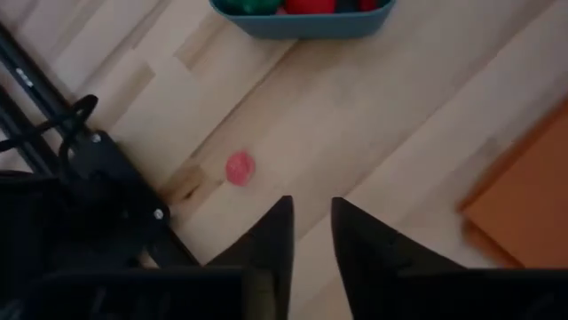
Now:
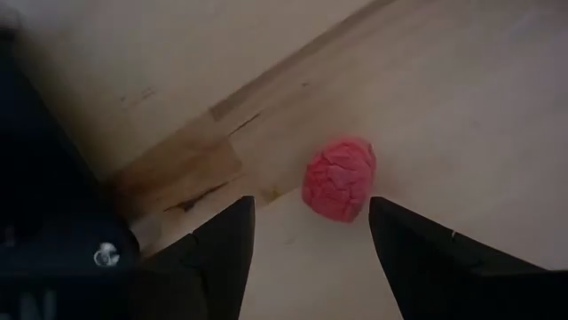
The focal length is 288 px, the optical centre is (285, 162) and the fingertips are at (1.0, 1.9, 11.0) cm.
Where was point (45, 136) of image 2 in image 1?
[134, 176]
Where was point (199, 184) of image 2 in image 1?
[191, 185]
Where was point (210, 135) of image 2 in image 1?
[192, 165]
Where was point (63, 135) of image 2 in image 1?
[139, 175]
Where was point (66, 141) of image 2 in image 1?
[140, 177]
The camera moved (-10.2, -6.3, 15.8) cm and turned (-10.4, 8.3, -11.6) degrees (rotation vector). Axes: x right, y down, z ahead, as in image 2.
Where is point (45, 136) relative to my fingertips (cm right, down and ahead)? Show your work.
Same point in image 1: (134, 176)
Lens distortion: small
Without the rotation = (134, 176) rotated by (10.4, -8.3, 11.6) degrees = (79, 84)
Shift in y = 84 − 136 = -52 px
Pixels from centre = 84 − 162 = -78 px
Depth = (focal length × move down − pixels from centre × move ahead) ÷ shift = (288 × (-6.3) − (-78) × 15.8) ÷ (-52) = (-1814.4 − (-1232.4)) ÷ (-52) = -582 ÷ (-52) = 11.2 cm
Right of the camera ≈ -9.5 cm
Down from the camera ≈ -1.0 cm
Offset = (right, down, depth) − fingertips = (-9.5, -1.0, 11.2) − (1.0, 1.9, 11.0) = (-10.5, -2.9, 0.2) cm
Is that point where the fingertips would close? no
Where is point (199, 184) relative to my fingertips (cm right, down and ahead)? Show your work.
Same point in image 1: (191, 185)
Lens distortion: small
Without the rotation = (191, 185) rotated by (10.4, -8.3, 11.6) degrees = (144, 107)
Shift in y = 107 − 184 = -77 px
Pixels from centre = 107 − 162 = -55 px
Depth = (focal length × move down − pixels from centre × move ahead) ÷ shift = (288 × (-6.3) − (-55) × 15.8) ÷ (-77) = (-1814.4 − (-869)) ÷ (-77) = -945.4 ÷ (-77) = 12.3 cm
Right of the camera = (x − centre x) × depth ÷ focal length = (199 − 285) × 12.3 ÷ 288 = -3.7 cm
Down from the camera = (y − centre y) × depth ÷ focal length = (184 − 162) × 12.3 ÷ 288 = 0.9 cm
Offset = (right, down, depth) − fingertips = (-3.7, 0.9, 12.3) − (1.0, 1.9, 11.0) = (-4.7, -1.0, 1.3) cm
Is that point where the fingertips would close? maybe
